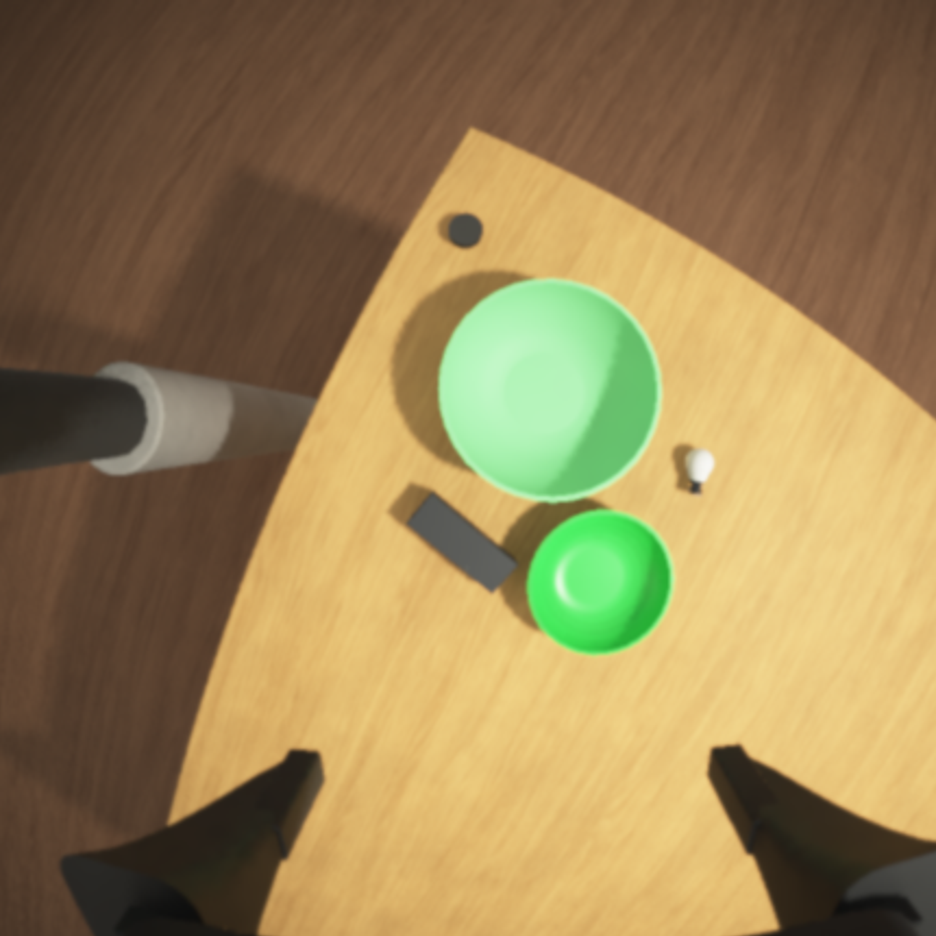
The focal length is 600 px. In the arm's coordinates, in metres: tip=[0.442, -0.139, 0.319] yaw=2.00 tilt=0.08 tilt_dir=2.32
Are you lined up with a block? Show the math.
Block: at (462, 543)
Where the gripper would land: (476, 517)
Error right in the picture: about -0.011 m
Error up in the picture: about -0.015 m
Picture right, in the arm's axes = (cos(yaw), sin(yaw)) = (cos(2.00), sin(2.00)) = (-0.416, 0.909)
Picture up, in the arm's axes = (-sin(yaw), cos(yaw)) = (-0.909, -0.416)
Move = error right * picture right + error up * picture up = -0.011 * (-0.416, 0.909) + (-0.015) * (-0.909, -0.416) = (0.018, -0.004) m
Target = tip + move = (0.442, -0.139) + (0.018, -0.004) = (0.460, -0.143) m
Distance to move = sqrt(0.018^2 + (-0.004)^2) = 0.018 m
Lined up (within 0.02 m)? 0.018 < 0.02, so yes
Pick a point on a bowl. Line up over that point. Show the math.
Bowl: at (601, 582)
Where the gripper would land: (476, 517)
Error right in the picture: about 0.096 m
Error up in the picture: about -0.052 m
Picture right, in the arm's axes = (cos(yaw), sin(yaw)) = (cos(2.00), sin(2.00)) = (-0.416, 0.909)
Picture up, in the arm's axes = (-sin(yaw), cos(yaw)) = (-0.909, -0.416)
Move = error right * picture right + error up * picture up = 0.096 * (-0.416, 0.909) + (-0.052) * (-0.909, -0.416) = (0.007, 0.109) m
Target = tip + move = (0.442, -0.139) + (0.007, 0.109) = (0.449, -0.030) m
Distance to move = sqrt(0.007^2 + 0.109^2) = 0.109 m
Lined up before the move (within 0.02 m)? 0.109 >= 0.02, so no
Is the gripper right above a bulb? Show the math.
Bulb: at (697, 469)
Where the gripper would land: (476, 517)
Error right in the picture: about 0.167 m
Error up in the picture: about 0.038 m
Picture right, in the arm's axes = (cos(yaw), sin(yaw)) = (cos(2.00), sin(2.00)) = (-0.416, 0.909)
Picture up, in the arm's axes = (-sin(yaw), cos(yaw)) = (-0.909, -0.416)
Move = error right * picture right + error up * picture up = 0.167 * (-0.416, 0.909) + 0.038 * (-0.909, -0.416) = (-0.104, 0.136) m
Target = tip + move = (0.442, -0.139) + (-0.104, 0.136) = (0.338, -0.003) m
Distance to move = sqrt((-0.104)^2 + 0.136^2) = 0.171 m
Lined up (within 0.02 m)? 0.171 >= 0.02, so no
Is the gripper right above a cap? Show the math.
Cap: at (464, 231)
Where the gripper would land: (476, 517)
Error right in the picture: about -0.008 m
Error up in the picture: about 0.217 m
Picture right, in the arm's axes = (cos(yaw), sin(yaw)) = (cos(2.00), sin(2.00)) = (-0.416, 0.909)
Picture up, in the arm's axes = (-sin(yaw), cos(yaw)) = (-0.909, -0.416)
Move = error right * picture right + error up * picture up = -0.008 * (-0.416, 0.909) + 0.217 * (-0.909, -0.416) = (-0.194, -0.098) m
Target = tip + move = (0.442, -0.139) + (-0.194, -0.098) = (0.248, -0.237) m
Distance to move = sqrt((-0.194)^2 + (-0.098)^2) = 0.217 m
Lined up (within 0.02 m)? 0.217 >= 0.02, so no
